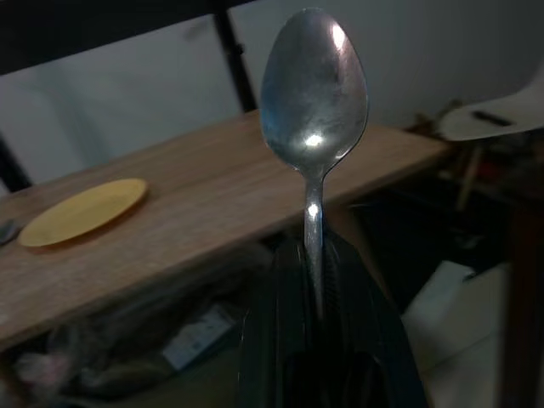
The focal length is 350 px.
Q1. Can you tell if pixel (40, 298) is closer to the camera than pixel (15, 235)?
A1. yes

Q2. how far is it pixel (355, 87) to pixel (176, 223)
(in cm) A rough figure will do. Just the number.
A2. 37

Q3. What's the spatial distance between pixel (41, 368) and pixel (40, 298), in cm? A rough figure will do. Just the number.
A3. 46

